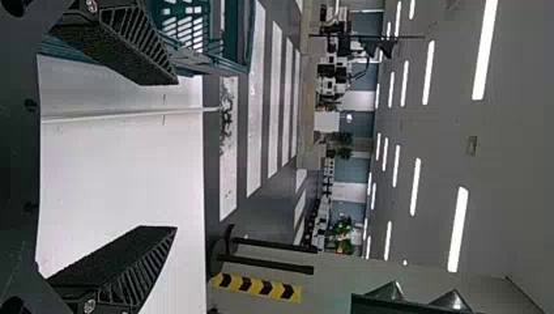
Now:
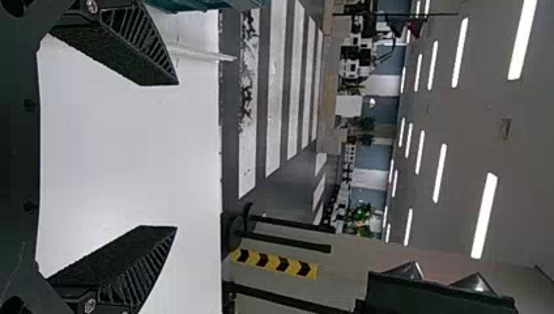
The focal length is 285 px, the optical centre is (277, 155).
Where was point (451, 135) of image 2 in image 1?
[424, 150]
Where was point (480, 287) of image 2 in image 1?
[457, 304]
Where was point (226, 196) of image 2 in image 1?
[208, 218]
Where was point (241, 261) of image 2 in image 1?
[223, 286]
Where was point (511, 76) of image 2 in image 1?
[475, 97]
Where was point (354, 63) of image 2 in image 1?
[331, 80]
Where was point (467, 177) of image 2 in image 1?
[440, 191]
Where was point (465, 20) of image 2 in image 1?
[432, 42]
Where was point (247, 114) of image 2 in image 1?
[228, 136]
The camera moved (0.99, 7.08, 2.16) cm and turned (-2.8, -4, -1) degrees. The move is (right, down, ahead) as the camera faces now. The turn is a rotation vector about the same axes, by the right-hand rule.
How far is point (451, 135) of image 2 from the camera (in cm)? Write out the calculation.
Match in image 1: (424, 150)
Lens distortion: small
Corrected for the turn = (424, 150) rotated by (2.8, 4, 1) degrees = (451, 138)
Shift in y = 138 - 135 = 3 px, too small to triangulate
Depth: about 542.7 cm
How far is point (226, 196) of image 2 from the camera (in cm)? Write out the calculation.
Match in image 1: (208, 218)
Lens distortion: small
Corrected for the turn = (208, 218) rotated by (2.8, 4, 1) degrees = (228, 202)
Shift in y = 202 - 196 = 6 px, too small to triangulate
Depth: about 240.9 cm
